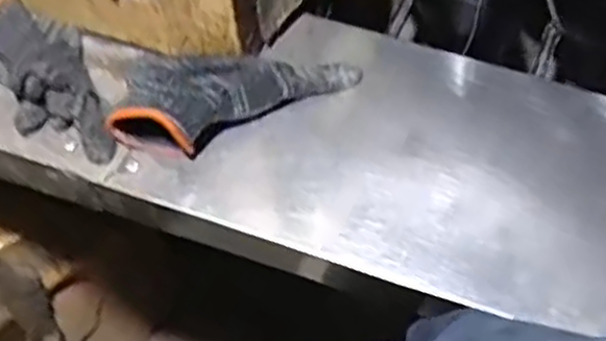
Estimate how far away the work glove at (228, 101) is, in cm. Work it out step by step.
Edges: (124, 80), (361, 80)
Actual size ≈ 17.8 cm
Size in the image = 361 - 124 = 237 px
Focal length ≈ 760 px
Distance = focal length × actual size / size in the image = 760 × 17.8 / 237 = 57.1 cm
